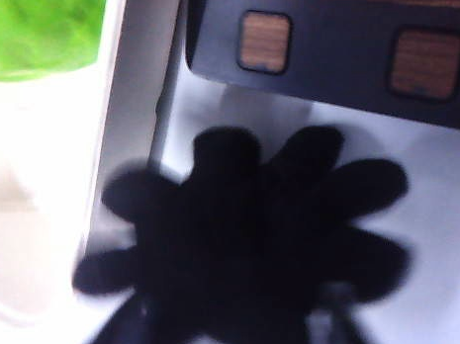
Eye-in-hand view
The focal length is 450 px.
Euclidean distance to the octopus seen at <262, 227> from fingertips ... 27 millimetres.
